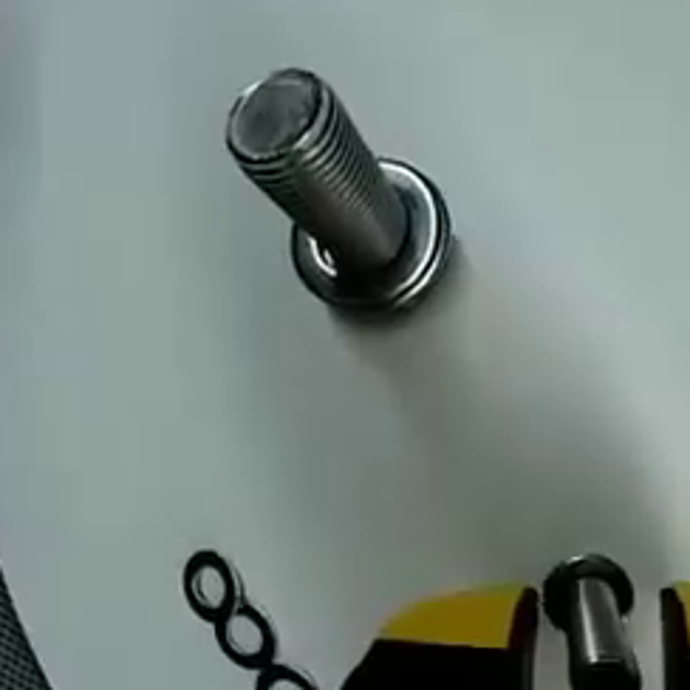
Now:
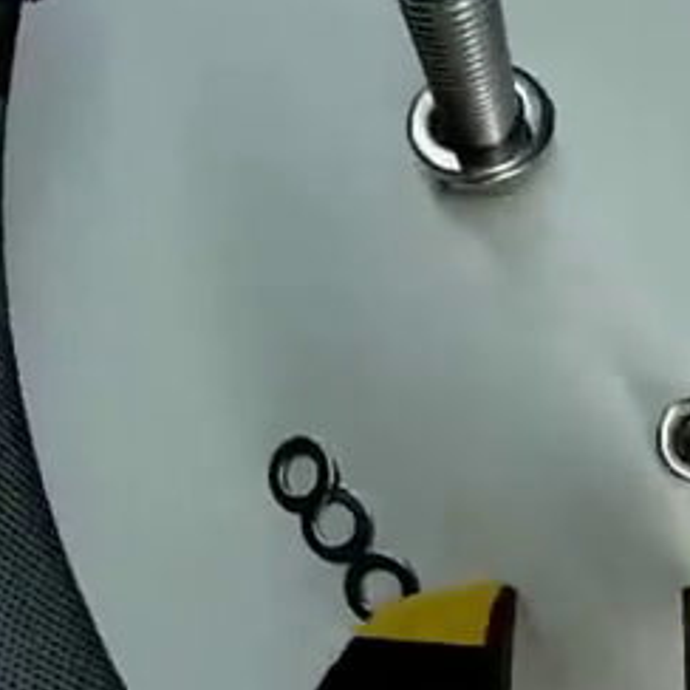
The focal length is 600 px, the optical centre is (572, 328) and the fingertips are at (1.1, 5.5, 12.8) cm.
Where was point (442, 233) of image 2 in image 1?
[340, 355]
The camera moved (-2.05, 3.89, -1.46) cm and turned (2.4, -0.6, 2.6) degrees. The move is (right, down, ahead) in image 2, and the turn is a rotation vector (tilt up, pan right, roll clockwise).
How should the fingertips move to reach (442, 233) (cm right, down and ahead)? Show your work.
In image 1: (340, 355)
Lens distortion: small
With the camera's turn undone = (340, 355) rotated by (-2.4, 0.6, -2.6) degrees = (349, 390)
Parallax in y = 390 - 233 = 157 px
Pixels from centre = 390 - 328 = 62 px
Depth = (focal length · move down - pixels from centre · move ahead) / parallax = (600 · 3.89 - 62 · (-1.46)) / 157 = (2334 - (-90.52)) / 157 = 2424.52 / 157 = 15.4 cm
Right of the camera = (x - centre x) · depth / focal length = (442 - 572) · 15.4 / 600 = -3.3 cm
Down from the camera = (y - centre y) · depth / focal length = (233 - 328) · 15.4 / 600 = -2.4 cm
From the fingertips = (right, down, depth) - fingertips = (-3.3, -2.4, 15.4) - (1.1, 5.5, 12.8) = (-4.4, -7.9, 2.6) cm
If I closed now, would that point be between the fingertips? no
